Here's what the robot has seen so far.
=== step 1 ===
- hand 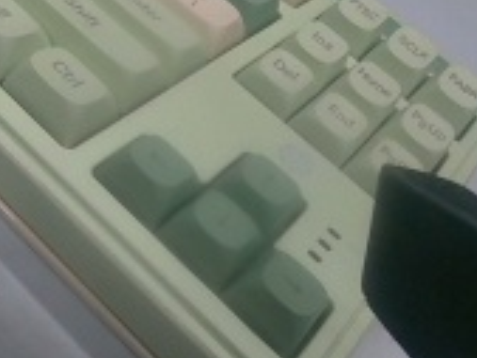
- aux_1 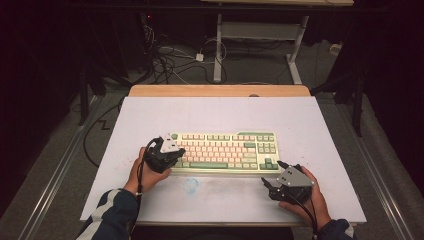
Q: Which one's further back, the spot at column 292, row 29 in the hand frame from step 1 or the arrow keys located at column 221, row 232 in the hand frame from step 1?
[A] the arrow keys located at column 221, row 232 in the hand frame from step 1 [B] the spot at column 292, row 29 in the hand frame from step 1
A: B
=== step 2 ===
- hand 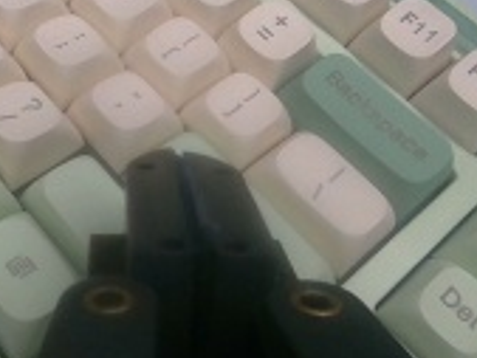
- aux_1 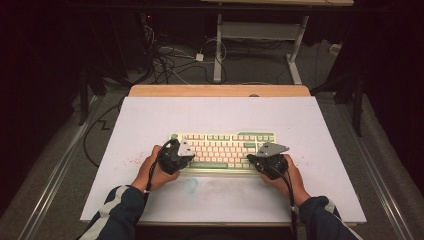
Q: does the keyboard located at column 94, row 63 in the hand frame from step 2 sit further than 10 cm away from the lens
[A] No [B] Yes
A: B
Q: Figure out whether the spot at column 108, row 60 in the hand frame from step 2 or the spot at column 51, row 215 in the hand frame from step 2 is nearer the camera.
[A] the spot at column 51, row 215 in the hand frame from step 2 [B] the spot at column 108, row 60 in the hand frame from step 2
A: A
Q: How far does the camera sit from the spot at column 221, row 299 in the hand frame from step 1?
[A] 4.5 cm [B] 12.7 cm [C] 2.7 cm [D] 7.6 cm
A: B
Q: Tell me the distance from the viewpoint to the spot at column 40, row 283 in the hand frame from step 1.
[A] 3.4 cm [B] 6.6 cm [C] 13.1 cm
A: C
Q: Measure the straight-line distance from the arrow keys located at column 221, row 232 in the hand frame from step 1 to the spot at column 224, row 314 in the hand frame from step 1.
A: 1.7 cm.
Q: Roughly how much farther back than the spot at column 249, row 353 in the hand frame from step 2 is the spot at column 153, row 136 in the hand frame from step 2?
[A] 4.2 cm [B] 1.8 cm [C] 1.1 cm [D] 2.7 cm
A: A
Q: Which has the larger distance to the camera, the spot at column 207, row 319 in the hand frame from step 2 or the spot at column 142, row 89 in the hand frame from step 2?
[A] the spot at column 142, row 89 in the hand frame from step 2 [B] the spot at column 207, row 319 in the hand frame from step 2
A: A
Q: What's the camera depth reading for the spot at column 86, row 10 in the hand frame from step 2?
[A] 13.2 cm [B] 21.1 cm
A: A
